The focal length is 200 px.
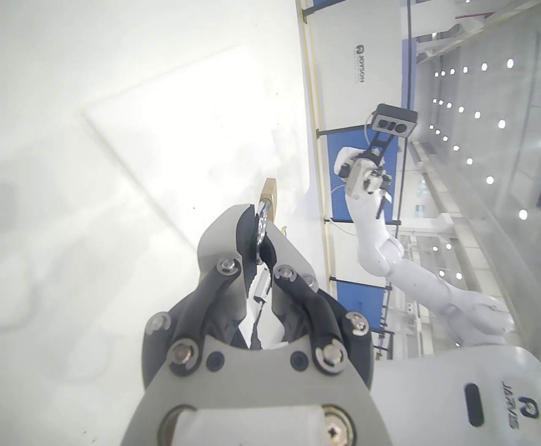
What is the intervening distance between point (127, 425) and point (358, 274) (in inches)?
179.54

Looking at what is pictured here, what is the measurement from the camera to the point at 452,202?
195.42 inches

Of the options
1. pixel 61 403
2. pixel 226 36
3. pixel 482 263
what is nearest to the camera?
pixel 61 403

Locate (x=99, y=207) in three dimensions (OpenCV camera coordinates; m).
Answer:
(-0.146, -0.014, 0.175)

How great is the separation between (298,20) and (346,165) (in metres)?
3.001

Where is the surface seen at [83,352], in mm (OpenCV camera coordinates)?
(-162, 117, 169)

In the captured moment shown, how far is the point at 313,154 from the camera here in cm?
306.4

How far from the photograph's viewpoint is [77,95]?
15.1cm

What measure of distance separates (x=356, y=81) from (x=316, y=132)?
0.779m

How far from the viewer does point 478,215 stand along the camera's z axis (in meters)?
4.594

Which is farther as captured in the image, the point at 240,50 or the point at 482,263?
the point at 482,263

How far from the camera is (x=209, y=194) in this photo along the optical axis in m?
0.294

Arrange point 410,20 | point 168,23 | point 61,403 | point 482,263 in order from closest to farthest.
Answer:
point 61,403, point 168,23, point 410,20, point 482,263

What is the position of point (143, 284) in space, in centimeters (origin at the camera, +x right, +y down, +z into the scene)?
(-13.1, 6.8, 21.9)

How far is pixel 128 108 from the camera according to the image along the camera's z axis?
0.187 meters

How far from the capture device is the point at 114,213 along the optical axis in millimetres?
186

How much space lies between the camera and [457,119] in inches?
184.16

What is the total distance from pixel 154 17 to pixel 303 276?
0.969ft

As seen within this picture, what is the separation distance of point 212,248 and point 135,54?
0.224 m

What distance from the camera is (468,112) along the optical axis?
14.201 feet

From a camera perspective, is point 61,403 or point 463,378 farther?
point 463,378

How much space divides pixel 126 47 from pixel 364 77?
3.008 metres

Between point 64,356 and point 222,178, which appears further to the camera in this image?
point 222,178
